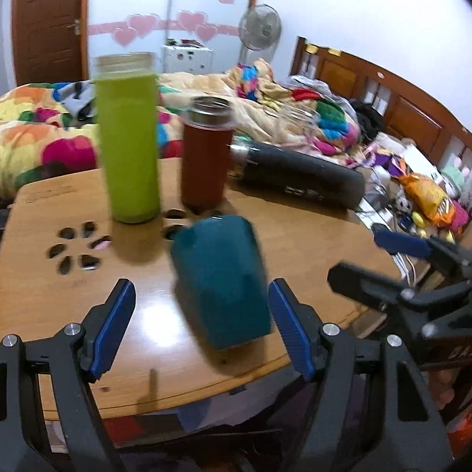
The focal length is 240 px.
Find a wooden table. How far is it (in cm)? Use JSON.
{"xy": [298, 243], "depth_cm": 26.0}
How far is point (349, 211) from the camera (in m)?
0.32
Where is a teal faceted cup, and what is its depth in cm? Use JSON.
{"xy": [222, 277], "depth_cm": 14.4}
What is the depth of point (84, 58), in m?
1.43
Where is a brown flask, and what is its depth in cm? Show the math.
Location: (206, 159)
Endpoints: (181, 154), (231, 157)
Apparent span = √((231 − 181)² + (157 − 154)²) = 50 px
True span ≈ 5.3 cm
Distance from the camera = focal length × true span ÷ apparent span = 240 × 5.3 ÷ 50 = 25.4 cm
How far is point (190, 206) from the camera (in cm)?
28.2
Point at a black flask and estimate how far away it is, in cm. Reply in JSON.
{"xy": [298, 181], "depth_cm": 29.2}
